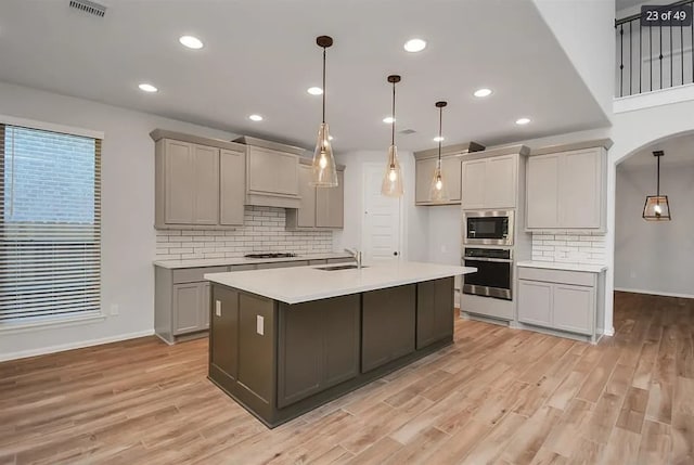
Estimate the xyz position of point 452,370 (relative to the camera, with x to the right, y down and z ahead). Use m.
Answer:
(0.99, 1.29, 3.42)

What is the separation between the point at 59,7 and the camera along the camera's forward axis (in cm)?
226

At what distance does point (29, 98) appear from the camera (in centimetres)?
360

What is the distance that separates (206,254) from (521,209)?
167 inches

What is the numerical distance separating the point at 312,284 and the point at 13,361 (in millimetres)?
3165

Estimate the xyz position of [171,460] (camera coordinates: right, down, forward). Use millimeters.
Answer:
(-977, 1270, 2039)

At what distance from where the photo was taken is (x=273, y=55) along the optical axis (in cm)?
283

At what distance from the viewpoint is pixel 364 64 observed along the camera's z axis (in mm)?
2936

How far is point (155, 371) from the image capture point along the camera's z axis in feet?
10.8

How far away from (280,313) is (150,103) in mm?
3003

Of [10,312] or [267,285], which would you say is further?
[10,312]

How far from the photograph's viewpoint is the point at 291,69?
3074mm

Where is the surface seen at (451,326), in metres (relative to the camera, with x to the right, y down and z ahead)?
(1.20, 1.08, 4.18)

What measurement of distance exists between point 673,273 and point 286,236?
25.1 feet

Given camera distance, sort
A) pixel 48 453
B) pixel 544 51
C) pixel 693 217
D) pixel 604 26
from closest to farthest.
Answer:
1. pixel 48 453
2. pixel 544 51
3. pixel 604 26
4. pixel 693 217

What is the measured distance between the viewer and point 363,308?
305 cm

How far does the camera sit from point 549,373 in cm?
337

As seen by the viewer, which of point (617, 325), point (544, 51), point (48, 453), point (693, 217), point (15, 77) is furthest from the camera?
point (693, 217)

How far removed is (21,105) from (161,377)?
297 centimetres

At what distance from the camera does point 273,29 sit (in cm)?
247

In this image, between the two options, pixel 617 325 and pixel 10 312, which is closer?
pixel 10 312

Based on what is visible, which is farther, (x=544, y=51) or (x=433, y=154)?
(x=433, y=154)

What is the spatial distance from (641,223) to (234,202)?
8.15 m
